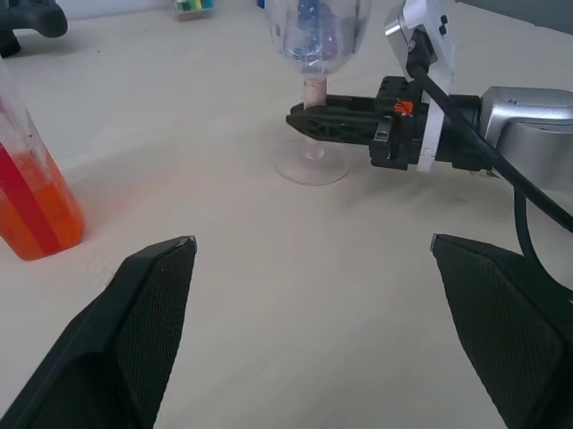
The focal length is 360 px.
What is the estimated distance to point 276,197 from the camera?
0.872 ft

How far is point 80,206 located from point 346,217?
19.6 centimetres

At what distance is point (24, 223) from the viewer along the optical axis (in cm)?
20.8

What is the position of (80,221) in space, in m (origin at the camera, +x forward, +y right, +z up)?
(0.237, -0.145, -0.005)

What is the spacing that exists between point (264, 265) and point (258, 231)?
31 mm

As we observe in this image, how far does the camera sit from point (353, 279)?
0.699 feet

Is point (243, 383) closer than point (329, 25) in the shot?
Yes

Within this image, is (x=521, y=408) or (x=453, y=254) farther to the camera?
(x=453, y=254)

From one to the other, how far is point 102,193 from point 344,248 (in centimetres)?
18.7

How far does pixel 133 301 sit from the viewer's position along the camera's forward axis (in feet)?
0.213

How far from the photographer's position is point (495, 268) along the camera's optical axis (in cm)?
7.3

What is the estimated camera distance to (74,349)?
0.188ft

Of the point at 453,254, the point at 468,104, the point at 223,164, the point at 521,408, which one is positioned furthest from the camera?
the point at 223,164

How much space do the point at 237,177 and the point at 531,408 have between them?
0.245 m

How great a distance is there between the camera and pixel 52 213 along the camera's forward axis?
21.7cm

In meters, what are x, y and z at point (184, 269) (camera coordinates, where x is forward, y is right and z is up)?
(0.093, -0.028, -0.015)

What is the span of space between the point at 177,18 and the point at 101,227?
1.599 ft

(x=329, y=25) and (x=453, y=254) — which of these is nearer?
(x=453, y=254)

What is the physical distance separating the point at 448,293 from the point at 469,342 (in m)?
0.014

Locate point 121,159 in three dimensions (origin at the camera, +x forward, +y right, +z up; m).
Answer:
(0.296, -0.145, 0.047)

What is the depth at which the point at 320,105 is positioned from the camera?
26.4cm

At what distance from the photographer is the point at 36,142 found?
0.658 feet

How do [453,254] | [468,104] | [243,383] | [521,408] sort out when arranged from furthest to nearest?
1. [468,104]
2. [243,383]
3. [453,254]
4. [521,408]
